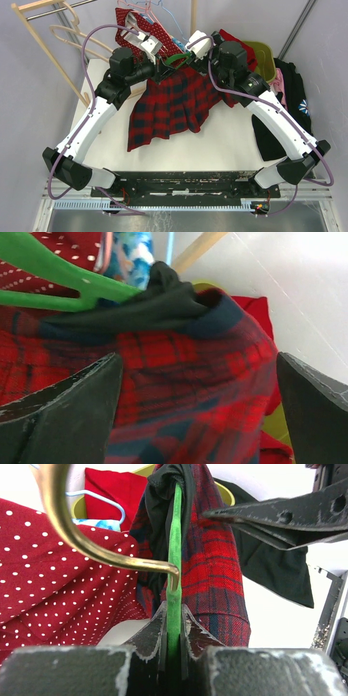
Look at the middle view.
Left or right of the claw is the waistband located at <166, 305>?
In the photo, the waistband located at <166, 305> is found to the left of the gripper.

